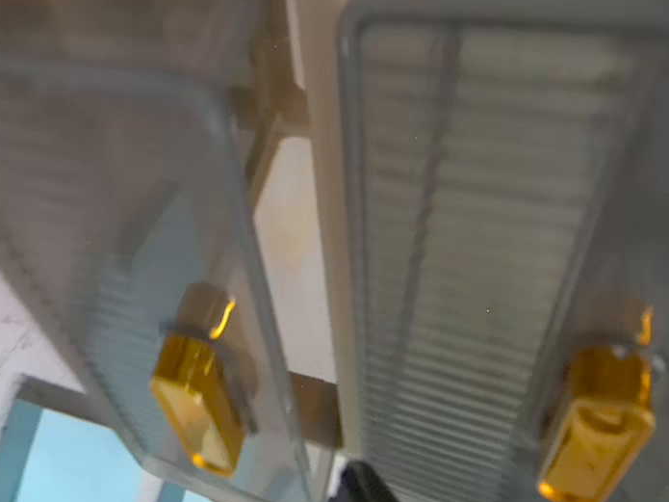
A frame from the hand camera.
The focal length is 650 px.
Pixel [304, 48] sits 10 cm from the camera.
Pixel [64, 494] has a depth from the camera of 20 cm.
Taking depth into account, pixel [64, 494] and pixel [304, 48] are 16 cm apart.
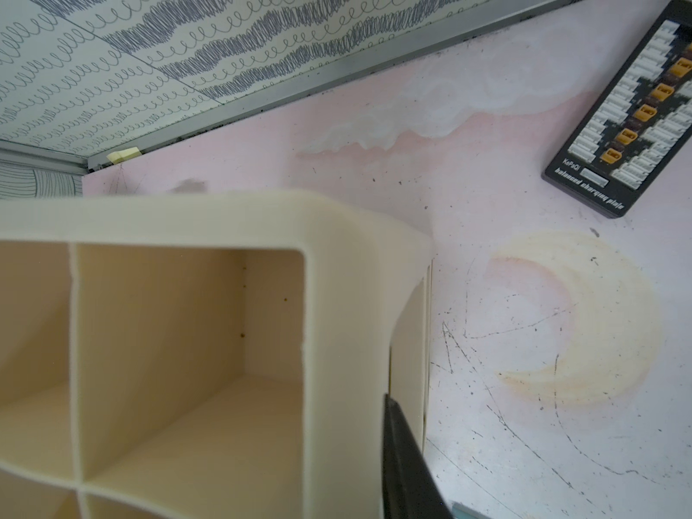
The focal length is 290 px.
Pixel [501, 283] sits 28 cm from the camera.
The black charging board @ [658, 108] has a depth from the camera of 22 cm.
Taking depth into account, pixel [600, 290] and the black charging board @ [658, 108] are 14 cm apart.
